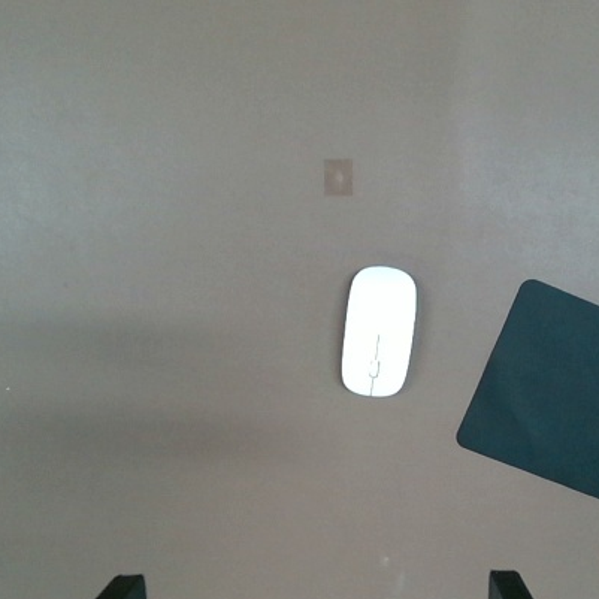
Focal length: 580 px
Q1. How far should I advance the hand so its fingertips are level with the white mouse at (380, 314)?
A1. 33.3 centimetres

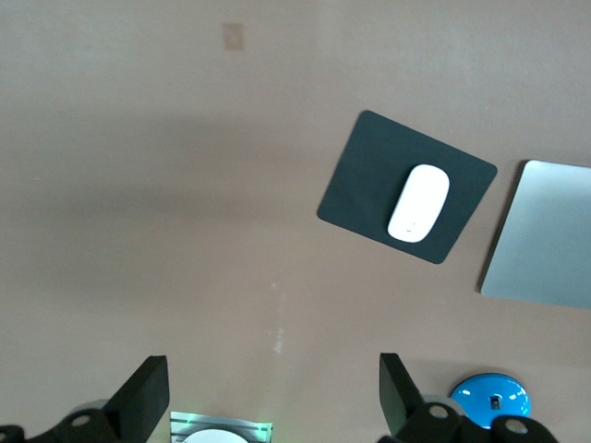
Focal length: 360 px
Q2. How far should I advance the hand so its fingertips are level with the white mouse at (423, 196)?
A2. 32.2 centimetres

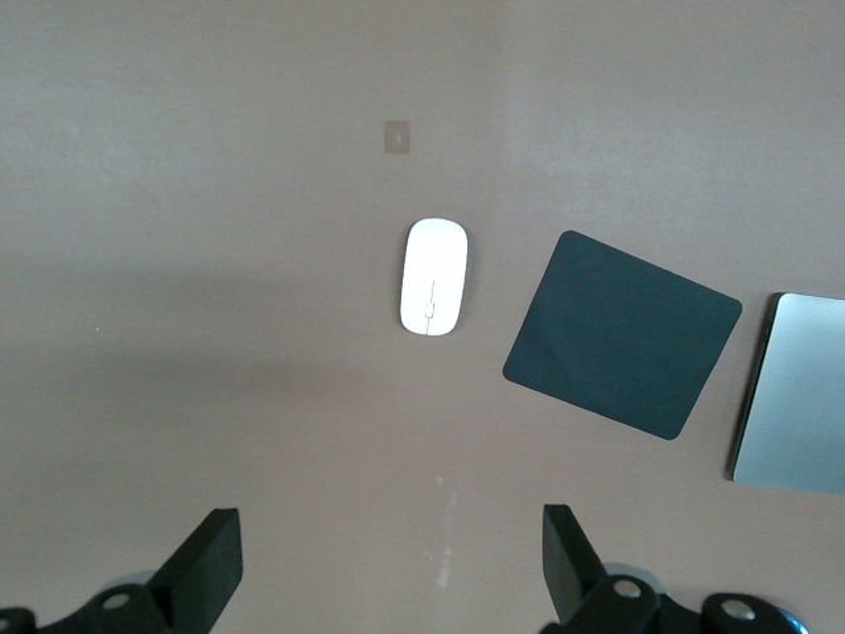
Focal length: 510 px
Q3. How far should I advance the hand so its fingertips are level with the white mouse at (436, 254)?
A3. 32.7 centimetres

